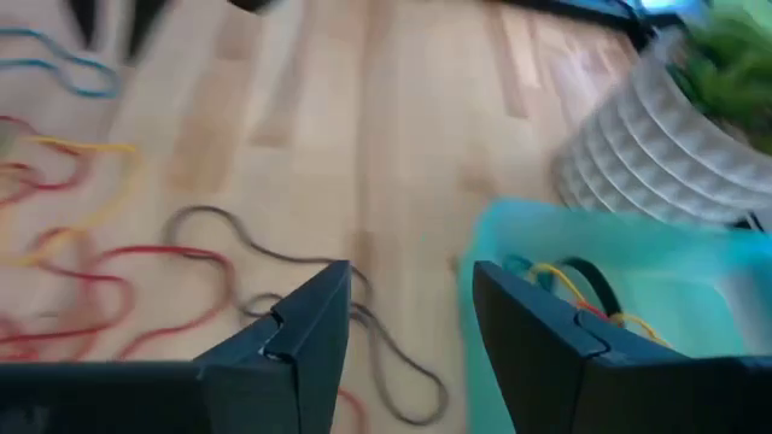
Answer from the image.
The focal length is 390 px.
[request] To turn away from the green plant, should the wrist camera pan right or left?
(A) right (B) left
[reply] (B) left
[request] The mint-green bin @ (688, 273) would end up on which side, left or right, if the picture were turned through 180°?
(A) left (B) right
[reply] (A) left
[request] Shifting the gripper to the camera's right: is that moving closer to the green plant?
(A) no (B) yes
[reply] (B) yes
